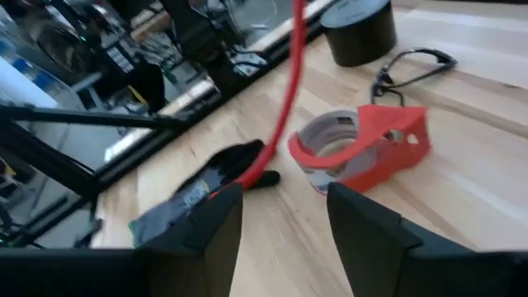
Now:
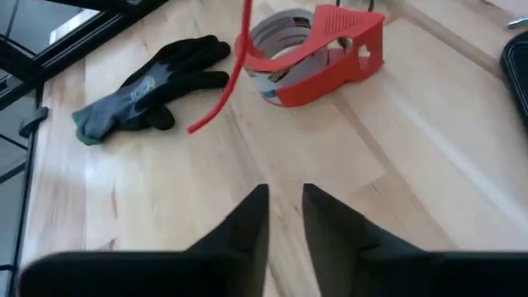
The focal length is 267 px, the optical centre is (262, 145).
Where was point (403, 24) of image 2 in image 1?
[437, 111]
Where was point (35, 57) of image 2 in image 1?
[94, 173]
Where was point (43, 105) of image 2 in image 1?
[97, 216]
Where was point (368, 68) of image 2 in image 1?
[417, 153]
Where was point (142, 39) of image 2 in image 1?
[190, 148]
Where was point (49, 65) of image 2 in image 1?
[107, 179]
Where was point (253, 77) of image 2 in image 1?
[310, 174]
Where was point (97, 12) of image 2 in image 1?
[148, 130]
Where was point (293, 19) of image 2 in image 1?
[336, 119]
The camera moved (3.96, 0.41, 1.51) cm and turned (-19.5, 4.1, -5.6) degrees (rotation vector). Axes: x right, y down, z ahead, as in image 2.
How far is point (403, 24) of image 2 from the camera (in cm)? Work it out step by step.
In image 1: (437, 111)
Lens distortion: small
With the camera's turn undone = (437, 111) rotated by (19.5, -4.1, 5.6) degrees = (433, 33)
Parallax in x = 433 - 403 = 30 px
Pixels from centre = 433 - 262 = 171 px
Depth = (focal length * move right - pixels from centre * move ahead) / parallax = (267 * 3.96 - 171 * 1.51) / 30 = (1057.32 - 258.21) / 30 = 799.11 / 30 = 26.6 cm
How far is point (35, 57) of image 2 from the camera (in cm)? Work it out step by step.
In image 1: (94, 173)
Lens distortion: small
With the camera's turn undone = (94, 173) rotated by (19.5, -4.1, 5.6) degrees = (62, 61)
Parallax in x = 62 - 35 = 27 px
Pixels from centre = 62 - 262 = -200 px
Depth = (focal length * move right - pixels from centre * move ahead) / parallax = (267 * 3.96 - (-200) * 1.51) / 27 = (1057.32 - (-302)) / 27 = 1359.32 / 27 = 50.3 cm
